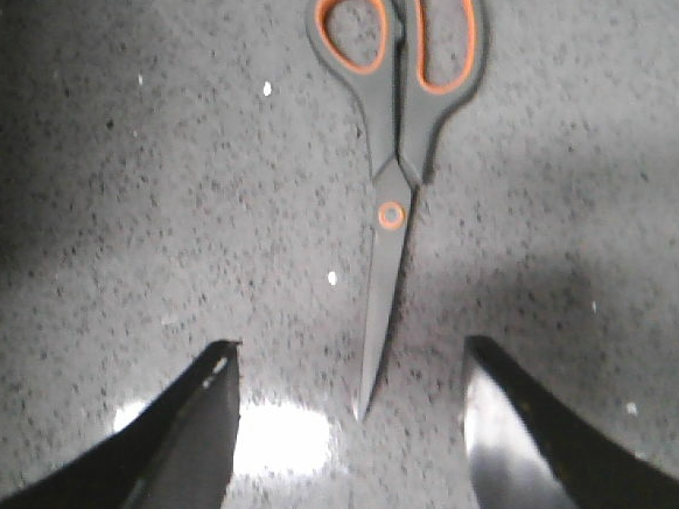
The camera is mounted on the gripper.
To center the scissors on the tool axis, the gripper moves 2.2 centimeters right and 2.0 centimeters up.
